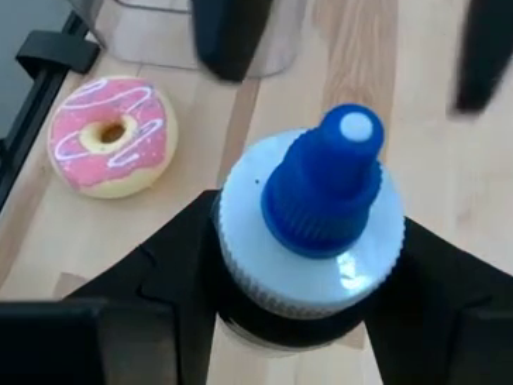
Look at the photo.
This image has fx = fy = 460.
Seen from the camera, in which direction would pushing the bottle at pixel (309, 220) sideways first bring it nearer to the pink donut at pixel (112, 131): left or right?
Left
If the picture loses rows of pixels from its bottom, does the pink donut outlast the bottle at pixel (309, 220)?
Yes
Is a leftward move in the image the correct choice for getting from the pink donut to the blue cap at pixel (322, 186)?
No
A scan reads the image's pixels row by row starting from the bottom. Which does it reach first, the bottle at pixel (309, 220) or the pink donut?
The bottle
If a slot were cut just big enough for the blue cap at pixel (322, 186) to pass through lying flat, could the pink donut also pass through it?
No
If the bottle at pixel (309, 220) gets picked up only if it is not farther from the camera than the pink donut, does the bottle at pixel (309, 220) get picked up?
Yes
